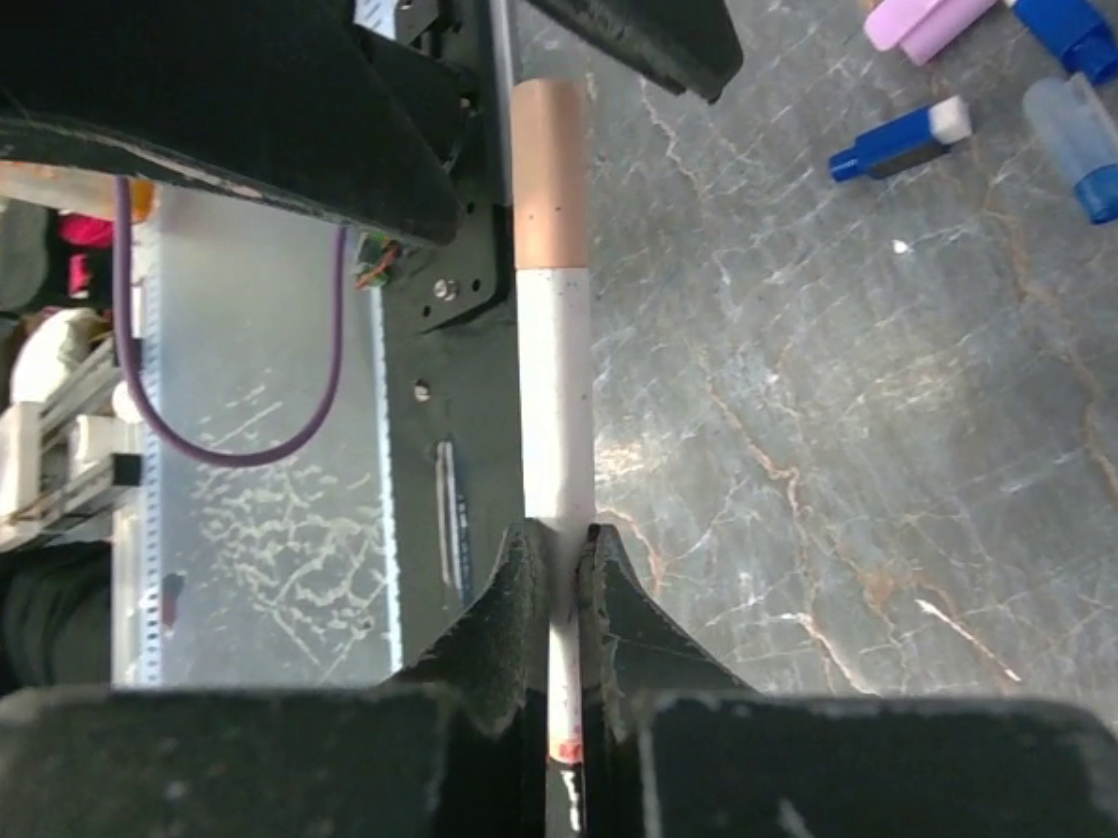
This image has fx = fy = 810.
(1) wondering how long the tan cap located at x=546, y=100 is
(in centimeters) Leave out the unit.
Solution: 3.0
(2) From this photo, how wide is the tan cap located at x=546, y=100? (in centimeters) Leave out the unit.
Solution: 1.3
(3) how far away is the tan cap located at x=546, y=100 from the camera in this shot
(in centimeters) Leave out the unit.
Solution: 13.2
